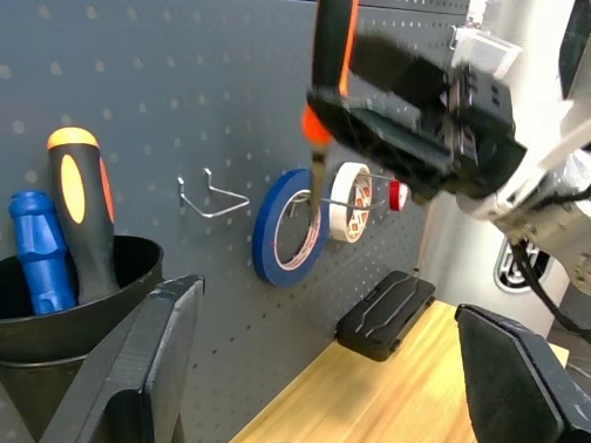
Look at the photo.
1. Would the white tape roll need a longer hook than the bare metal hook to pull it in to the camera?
yes
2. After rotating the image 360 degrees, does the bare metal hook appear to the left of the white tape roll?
yes
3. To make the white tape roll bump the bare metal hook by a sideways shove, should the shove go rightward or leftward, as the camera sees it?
leftward
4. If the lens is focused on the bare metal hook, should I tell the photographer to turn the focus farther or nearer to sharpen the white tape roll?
farther
